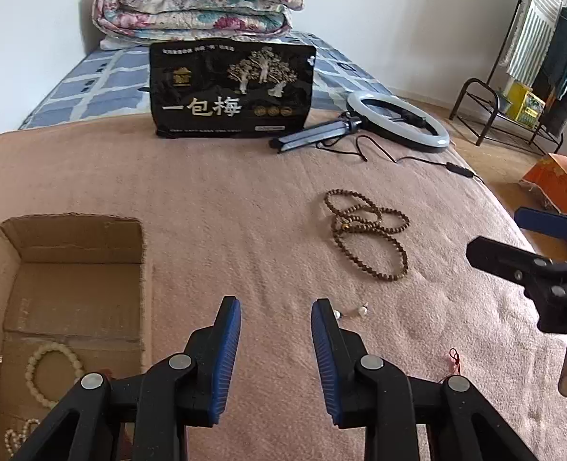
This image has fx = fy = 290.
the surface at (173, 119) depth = 39 cm
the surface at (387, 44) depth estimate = 149 cm
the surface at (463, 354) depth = 26 cm
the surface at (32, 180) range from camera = 30 cm
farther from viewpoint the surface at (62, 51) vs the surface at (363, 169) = the surface at (62, 51)
